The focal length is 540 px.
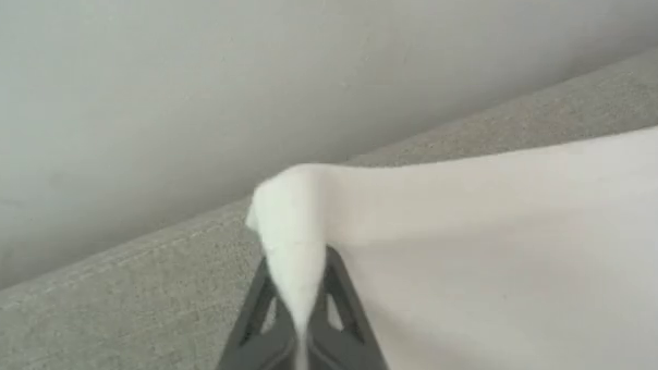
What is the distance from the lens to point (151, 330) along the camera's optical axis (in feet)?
0.56

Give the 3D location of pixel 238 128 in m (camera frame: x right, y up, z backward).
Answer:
(-0.051, 0.031, -0.304)

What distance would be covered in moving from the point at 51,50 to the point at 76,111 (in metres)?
0.04

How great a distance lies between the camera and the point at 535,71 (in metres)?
0.34

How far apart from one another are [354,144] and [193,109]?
10.9 cm

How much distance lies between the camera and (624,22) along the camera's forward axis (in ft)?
1.06

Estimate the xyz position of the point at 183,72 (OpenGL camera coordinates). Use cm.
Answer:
(-7.0, 5.4, -26.0)

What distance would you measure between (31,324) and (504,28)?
0.27 meters

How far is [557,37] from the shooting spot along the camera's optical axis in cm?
31.7

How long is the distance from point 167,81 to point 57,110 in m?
0.05

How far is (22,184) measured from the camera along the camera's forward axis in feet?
0.91

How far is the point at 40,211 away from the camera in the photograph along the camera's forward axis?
0.933 ft

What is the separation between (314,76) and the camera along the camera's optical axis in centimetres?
28.8

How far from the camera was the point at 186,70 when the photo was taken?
0.26 meters

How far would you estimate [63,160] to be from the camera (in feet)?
0.92

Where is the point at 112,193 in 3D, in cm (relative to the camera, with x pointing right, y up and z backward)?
(-12.1, -0.5, -30.0)
